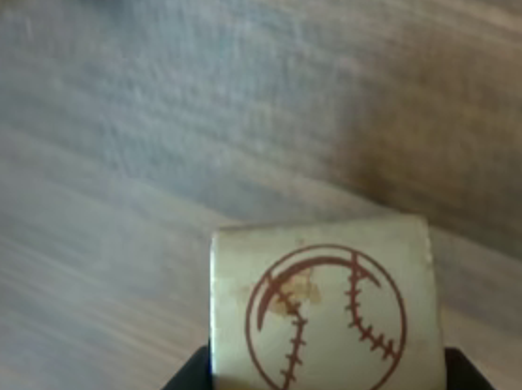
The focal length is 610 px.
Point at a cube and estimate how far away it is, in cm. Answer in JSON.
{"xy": [325, 308], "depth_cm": 8.3}
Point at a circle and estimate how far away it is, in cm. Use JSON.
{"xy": [322, 257], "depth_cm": 8.5}
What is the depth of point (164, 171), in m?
0.129
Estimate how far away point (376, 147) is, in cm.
10.5
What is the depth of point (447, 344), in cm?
13.1
